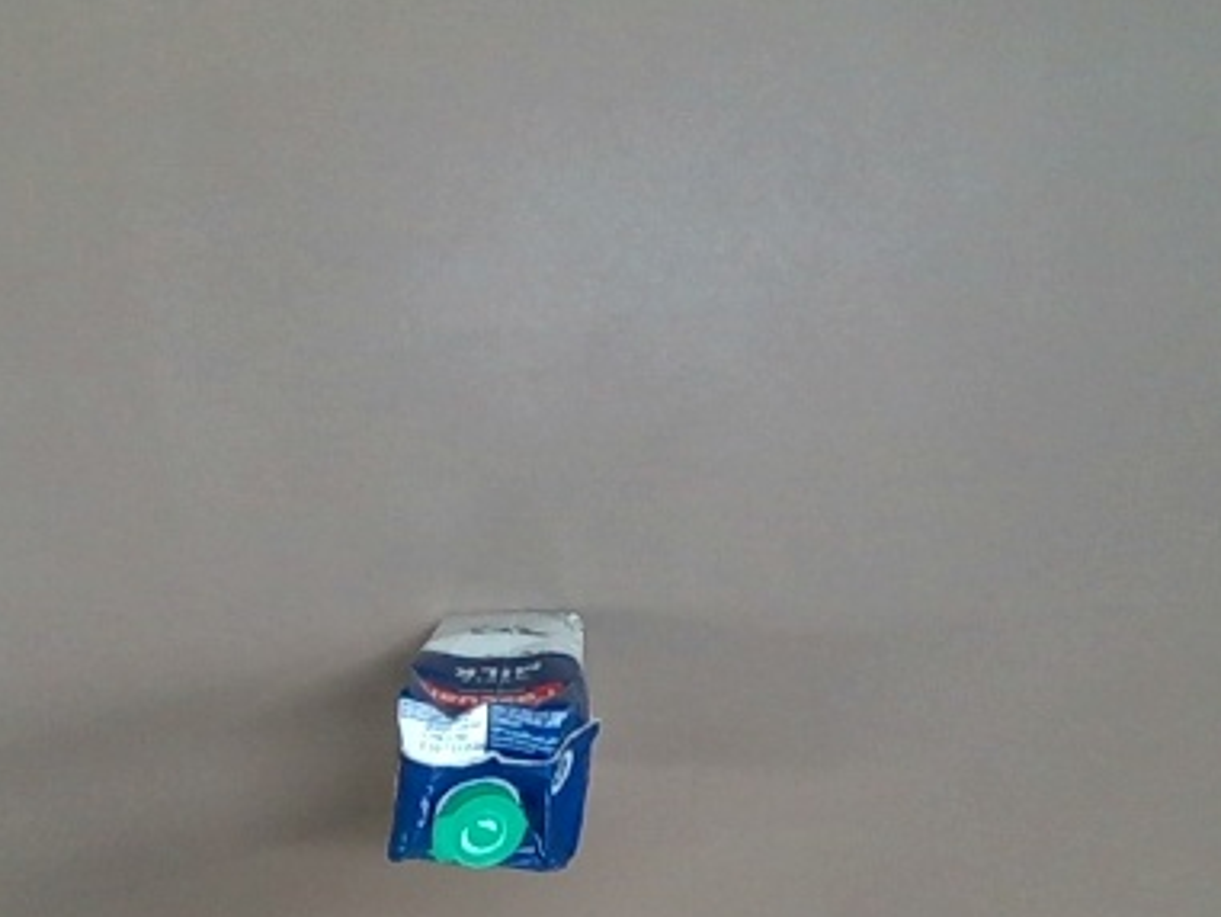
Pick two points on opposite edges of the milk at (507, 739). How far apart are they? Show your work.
True size ≈ 7.5 cm
Edge pixels: (399, 732), (594, 745)
Size in pixels = √((594 - 399)² + (745 - 732)²) = 195 px
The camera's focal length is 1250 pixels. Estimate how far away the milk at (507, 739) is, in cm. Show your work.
Distance = focal length × true size / size in pixels = 1250 × 7.5 / 195 = 48.1 cm
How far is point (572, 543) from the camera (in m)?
0.634
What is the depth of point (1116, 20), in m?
0.600
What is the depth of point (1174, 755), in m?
0.651
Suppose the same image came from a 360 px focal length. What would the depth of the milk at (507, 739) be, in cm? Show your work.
Distance = focal length × true size / size in pixels = 360 × 7.5 / 195 = 13.8 cm
